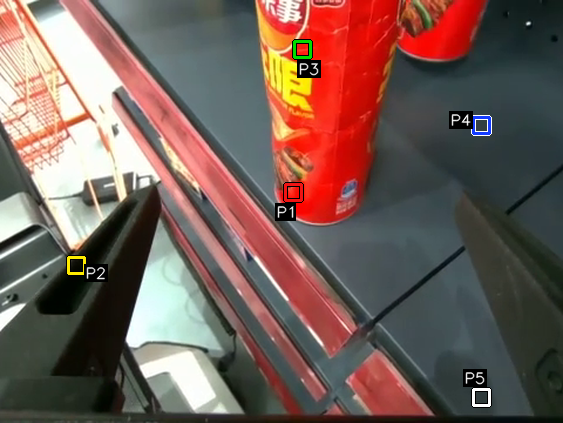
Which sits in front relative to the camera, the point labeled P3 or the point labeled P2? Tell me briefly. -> That would be the point labeled P2.
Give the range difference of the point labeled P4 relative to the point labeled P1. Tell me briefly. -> I'd say 2.5 inches.
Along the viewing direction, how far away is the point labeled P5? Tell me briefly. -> The point labeled P5 sits about 8.8 inches away.
